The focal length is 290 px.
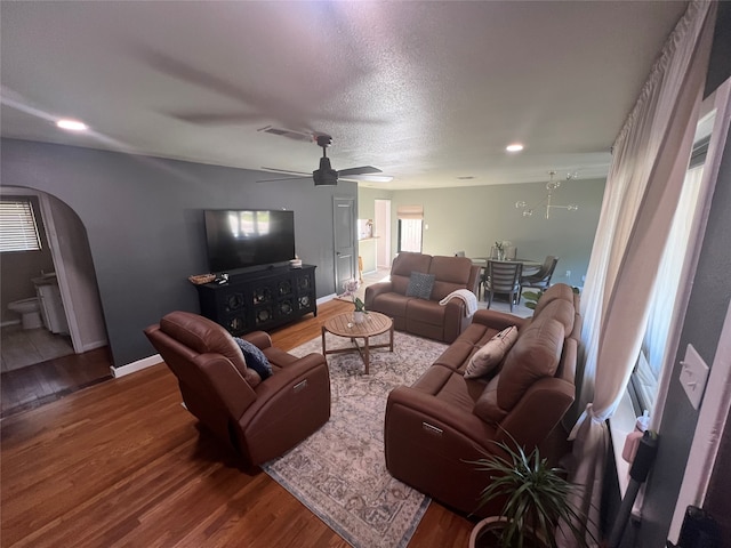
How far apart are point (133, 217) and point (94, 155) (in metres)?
0.62

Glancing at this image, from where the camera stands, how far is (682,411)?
0.80m

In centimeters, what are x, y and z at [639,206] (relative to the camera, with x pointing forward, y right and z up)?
(121, 115, 28)

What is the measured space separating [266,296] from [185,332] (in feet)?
7.61

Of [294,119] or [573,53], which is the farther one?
[294,119]

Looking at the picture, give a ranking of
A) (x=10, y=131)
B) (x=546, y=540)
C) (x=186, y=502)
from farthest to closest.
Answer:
(x=10, y=131) → (x=186, y=502) → (x=546, y=540)

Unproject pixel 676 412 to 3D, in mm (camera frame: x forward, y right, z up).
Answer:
(835, 902, -402)

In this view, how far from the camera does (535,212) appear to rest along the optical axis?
20.9 ft

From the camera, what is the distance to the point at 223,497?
5.74 feet

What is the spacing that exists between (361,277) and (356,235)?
51.3 inches

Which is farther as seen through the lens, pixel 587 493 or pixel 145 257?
pixel 145 257

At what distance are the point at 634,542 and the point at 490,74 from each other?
202cm

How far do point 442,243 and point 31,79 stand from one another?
7.33 meters

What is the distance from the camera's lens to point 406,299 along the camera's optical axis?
4113 millimetres

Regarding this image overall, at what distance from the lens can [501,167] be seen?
4195 millimetres

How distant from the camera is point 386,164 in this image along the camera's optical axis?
393 cm

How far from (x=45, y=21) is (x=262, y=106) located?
0.92 m

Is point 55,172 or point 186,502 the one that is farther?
point 55,172

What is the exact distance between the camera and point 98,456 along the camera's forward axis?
206cm

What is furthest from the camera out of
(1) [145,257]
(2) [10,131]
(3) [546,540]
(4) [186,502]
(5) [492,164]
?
(5) [492,164]

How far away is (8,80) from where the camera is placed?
4.46 feet

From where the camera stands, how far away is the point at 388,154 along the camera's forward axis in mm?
3221

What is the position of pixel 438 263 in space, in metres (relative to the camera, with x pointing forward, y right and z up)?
(4.41, 1.11, 0.17)
